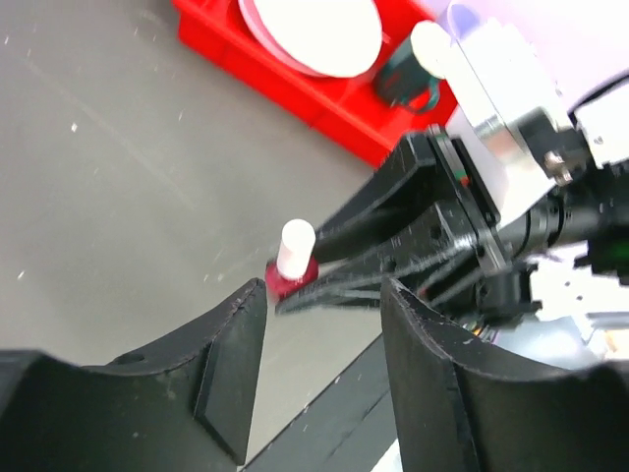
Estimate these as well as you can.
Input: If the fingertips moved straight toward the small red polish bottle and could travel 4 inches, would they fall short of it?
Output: No
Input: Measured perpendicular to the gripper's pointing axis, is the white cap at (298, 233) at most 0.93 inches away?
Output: Yes
